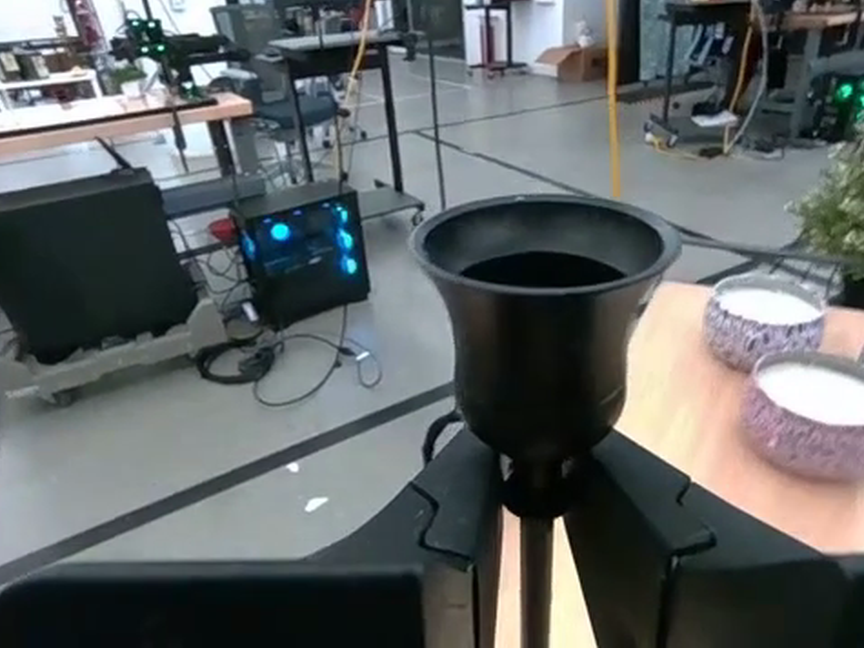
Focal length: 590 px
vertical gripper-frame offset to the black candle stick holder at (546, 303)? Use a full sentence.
Looking through the wrist camera, the vertical separation between the gripper's forward line and the black candle stick holder at (546, 303) is 3.4 cm up.
